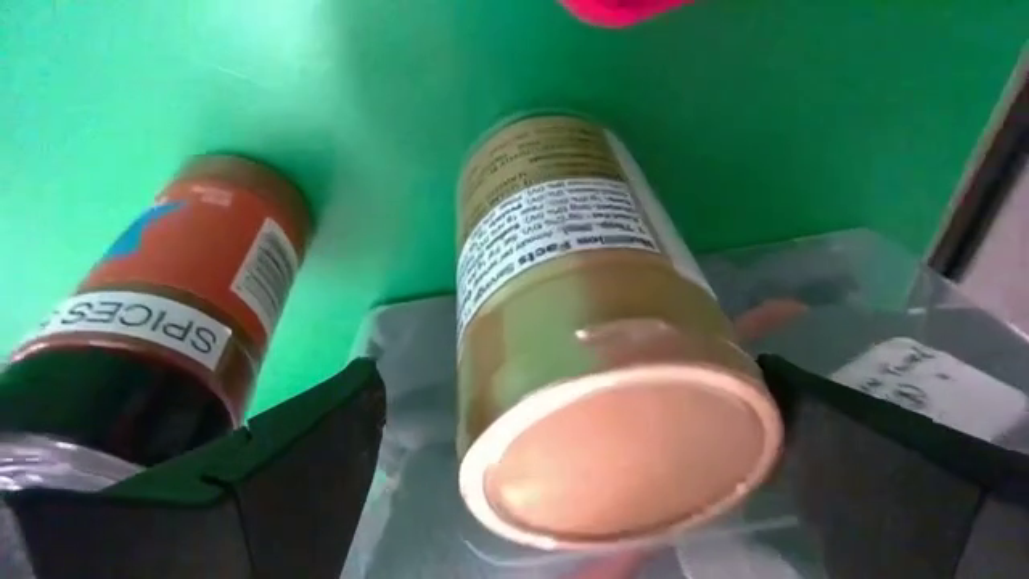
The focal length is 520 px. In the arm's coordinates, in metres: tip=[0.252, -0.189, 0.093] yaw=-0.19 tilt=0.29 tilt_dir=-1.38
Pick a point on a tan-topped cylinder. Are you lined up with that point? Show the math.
Tan-topped cylinder: pixel (598, 340)
Where the gripper would land: (567, 385)
Error right in the image ≈ 0.000 m
Error up in the image ≈ 0.027 m
Image right, in the arm's axes = (cos(yaw), sin(yaw)) = (cos(-0.19), sin(-0.19)) = (0.982, -0.189)
Image up, in the arm's axes = (-sin(yaw), cos(yaw)) = (0.189, 0.982)
Move = error right × image right + error up × image up = 0.000 × (0.982, -0.189) + 0.027 × (0.189, 0.982) = (0.005, 0.027) m
Target = tip + move = (0.252, -0.189) + (0.005, 0.027) = (0.257, -0.162) m
Length of the move = √(0.005² + 0.027²) = 0.027 m
Lined up (within 0.02 m)? 0.027 ≥ 0.02, so no
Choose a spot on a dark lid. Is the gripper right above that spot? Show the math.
Dark lid: pixel (121, 406)
Where the gripper would land: (567, 385)
Error right in the image ≈ -0.083 m
Error up in the image ≈ 0.008 m (as if seen from straight overhead; perspective puts the point's pixel below the landing spot)
Image right, in the arm's axes = (cos(yaw), sin(yaw)) = (cos(-0.19), sin(-0.19)) = (0.982, -0.189)
Image up, in the arm's axes = (-sin(yaw), cos(yaw)) = (0.189, 0.982)
Move = error right × image right + error up × image up = -0.083 × (0.982, -0.189) + 0.008 × (0.189, 0.982) = (-0.080, 0.024) m
Target = tip + move = (0.252, -0.189) + (-0.080, 0.024) = (0.172, -0.165) m
Length of the move = √((-0.080)² + 0.024²) = 0.084 m
Lined up (within 0.02 m)? 0.084 ≥ 0.02, so no
